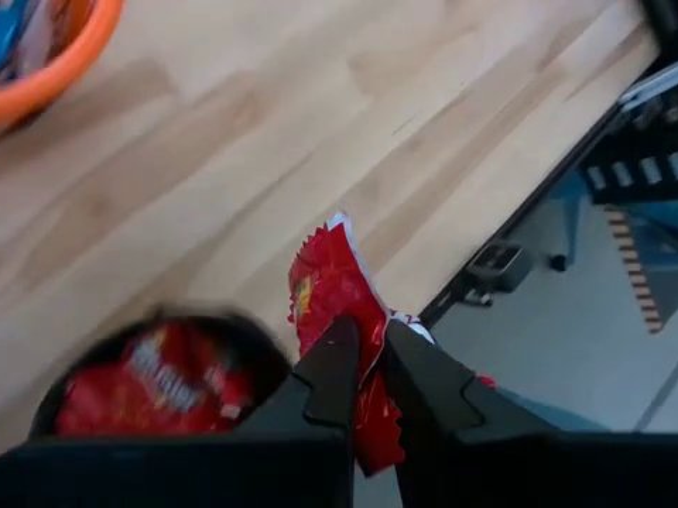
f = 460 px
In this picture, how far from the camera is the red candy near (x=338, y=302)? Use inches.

I'd estimate 4.3 in.

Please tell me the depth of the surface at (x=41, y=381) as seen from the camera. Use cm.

30.8 cm or so.

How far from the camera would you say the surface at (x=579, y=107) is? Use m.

It's about 0.551 m away.

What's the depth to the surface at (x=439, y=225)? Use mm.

Roughly 460 mm.

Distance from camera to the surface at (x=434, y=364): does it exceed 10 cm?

No

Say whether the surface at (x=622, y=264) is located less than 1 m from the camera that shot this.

No

